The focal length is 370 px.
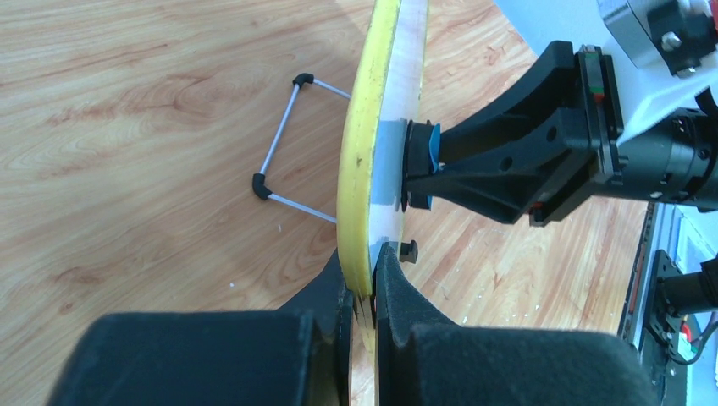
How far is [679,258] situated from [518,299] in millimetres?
514

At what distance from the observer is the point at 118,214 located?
0.856 ft

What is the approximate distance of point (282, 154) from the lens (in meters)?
0.349

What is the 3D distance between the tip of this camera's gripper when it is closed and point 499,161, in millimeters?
109

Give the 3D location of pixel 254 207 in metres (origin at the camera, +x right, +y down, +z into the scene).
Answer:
(-0.096, 0.001, 0.315)

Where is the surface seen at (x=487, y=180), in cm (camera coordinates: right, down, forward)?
(7.8, -1.7, 23.3)

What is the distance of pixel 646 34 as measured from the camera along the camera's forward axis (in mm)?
134

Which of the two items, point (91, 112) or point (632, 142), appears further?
point (91, 112)

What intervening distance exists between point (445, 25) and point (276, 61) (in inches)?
13.44

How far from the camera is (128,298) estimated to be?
246 mm

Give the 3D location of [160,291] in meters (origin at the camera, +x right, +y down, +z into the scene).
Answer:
(-0.145, 0.060, 0.257)

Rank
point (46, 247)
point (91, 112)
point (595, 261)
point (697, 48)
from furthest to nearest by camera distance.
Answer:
point (595, 261) → point (91, 112) → point (46, 247) → point (697, 48)

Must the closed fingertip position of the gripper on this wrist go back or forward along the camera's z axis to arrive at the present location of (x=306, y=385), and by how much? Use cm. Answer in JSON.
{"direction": "back", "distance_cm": 11.4}

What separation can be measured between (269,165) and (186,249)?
10.5 centimetres

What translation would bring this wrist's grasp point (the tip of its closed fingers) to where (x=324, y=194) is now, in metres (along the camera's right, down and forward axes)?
(-0.039, -0.030, 0.206)

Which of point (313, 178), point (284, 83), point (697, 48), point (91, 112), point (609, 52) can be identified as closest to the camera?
point (697, 48)

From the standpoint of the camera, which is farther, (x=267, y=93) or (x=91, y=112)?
(x=267, y=93)

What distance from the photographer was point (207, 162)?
0.308m

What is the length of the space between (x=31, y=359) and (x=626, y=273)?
730 mm

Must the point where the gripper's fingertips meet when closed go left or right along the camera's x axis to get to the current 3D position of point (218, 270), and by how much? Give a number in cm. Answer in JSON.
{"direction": "left", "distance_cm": 11.3}

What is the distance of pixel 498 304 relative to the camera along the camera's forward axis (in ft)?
1.380

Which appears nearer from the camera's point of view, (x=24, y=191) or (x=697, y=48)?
(x=697, y=48)

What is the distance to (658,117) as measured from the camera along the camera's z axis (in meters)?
0.158

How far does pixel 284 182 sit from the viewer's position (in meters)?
0.339

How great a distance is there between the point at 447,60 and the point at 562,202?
1.353ft

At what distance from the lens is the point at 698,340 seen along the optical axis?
60.8 cm

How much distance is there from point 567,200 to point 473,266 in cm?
22.6
